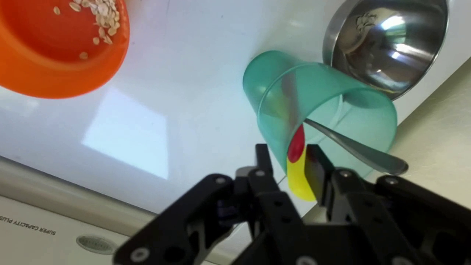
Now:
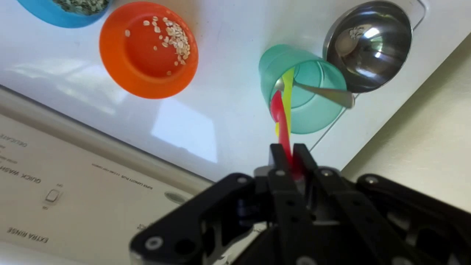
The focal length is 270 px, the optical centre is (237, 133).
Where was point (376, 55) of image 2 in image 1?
[393, 55]
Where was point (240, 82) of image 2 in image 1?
[201, 78]
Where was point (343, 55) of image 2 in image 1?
[347, 52]
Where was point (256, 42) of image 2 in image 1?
[227, 20]
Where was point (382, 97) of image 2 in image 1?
hidden
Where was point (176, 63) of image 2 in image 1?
[95, 40]
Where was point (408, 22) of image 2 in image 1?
[446, 11]
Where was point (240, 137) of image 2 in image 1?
[197, 156]
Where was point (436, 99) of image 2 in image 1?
[436, 116]
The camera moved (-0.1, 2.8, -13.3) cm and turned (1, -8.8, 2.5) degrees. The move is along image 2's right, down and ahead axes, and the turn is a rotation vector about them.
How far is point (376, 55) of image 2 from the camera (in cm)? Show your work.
Same point in image 1: (393, 55)
Lens distortion: small
With the camera's turn undone = (393, 55) rotated by (-1, 8.8, -2.5) degrees = (449, 43)
Disparity in x = 449 - 376 = 73 px
Pixels from centre = 449 - 237 = 212 px
Depth = (focal length * move right - pixels from centre * move ahead) / disparity = (270 * (-0.1) - 212 * (-13.3)) / 73 = (-27 - (-2819.6)) / 73 = 2792.6 / 73 = 38.3 cm
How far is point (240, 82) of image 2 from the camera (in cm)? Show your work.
Same point in image 1: (201, 78)
Lens distortion: small
With the camera's turn undone = (201, 78) rotated by (-1, 8.8, -2.5) degrees = (240, 84)
Disparity in y = 84 - 82 = 2 px, too small to triangulate
Depth: about 41.9 cm
